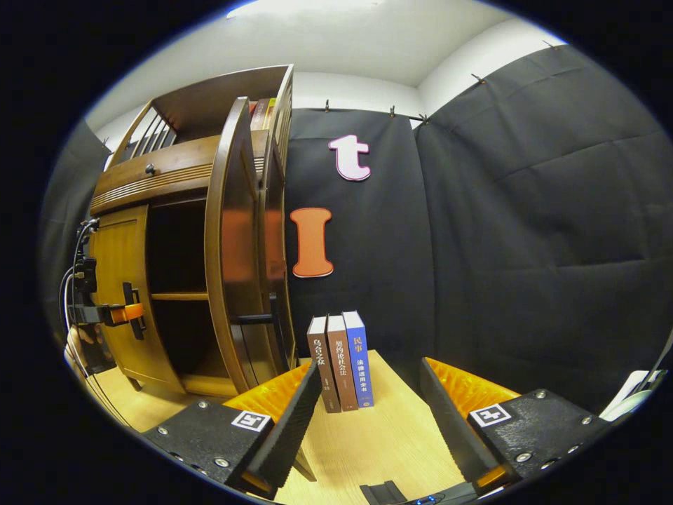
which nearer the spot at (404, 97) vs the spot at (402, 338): the spot at (402, 338)
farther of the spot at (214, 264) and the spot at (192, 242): the spot at (192, 242)
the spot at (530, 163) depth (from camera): 18.3 inches
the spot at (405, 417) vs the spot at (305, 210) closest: the spot at (405, 417)
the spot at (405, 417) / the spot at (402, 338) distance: 22.0 inches
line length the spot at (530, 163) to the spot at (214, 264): 33.1 inches
